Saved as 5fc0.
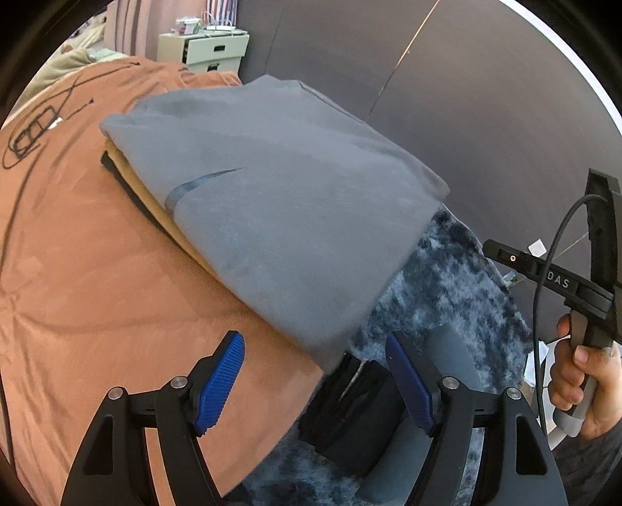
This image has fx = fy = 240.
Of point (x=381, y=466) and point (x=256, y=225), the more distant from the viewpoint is point (x=381, y=466).
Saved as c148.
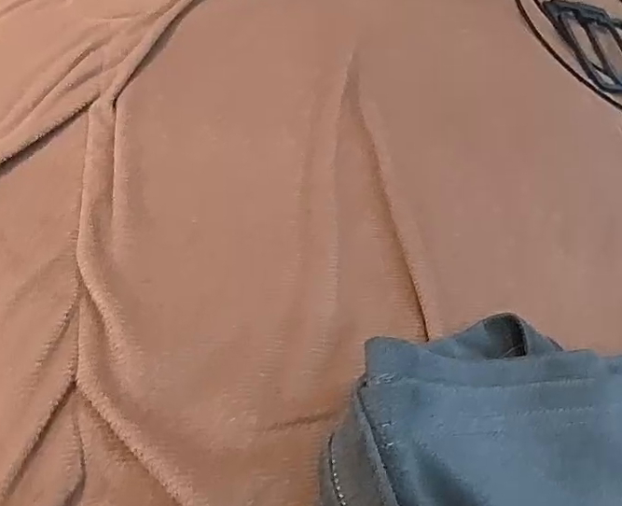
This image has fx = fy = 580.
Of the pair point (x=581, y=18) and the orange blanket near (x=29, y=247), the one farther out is point (x=581, y=18).
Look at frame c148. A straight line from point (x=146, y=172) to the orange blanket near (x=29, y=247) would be 6 centimeters long.
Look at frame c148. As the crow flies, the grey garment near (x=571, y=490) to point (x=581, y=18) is 49 centimeters.
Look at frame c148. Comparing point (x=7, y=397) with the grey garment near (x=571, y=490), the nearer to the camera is point (x=7, y=397).
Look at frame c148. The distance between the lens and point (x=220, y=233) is 21 centimeters.
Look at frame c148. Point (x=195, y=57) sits 27 centimeters from the camera.
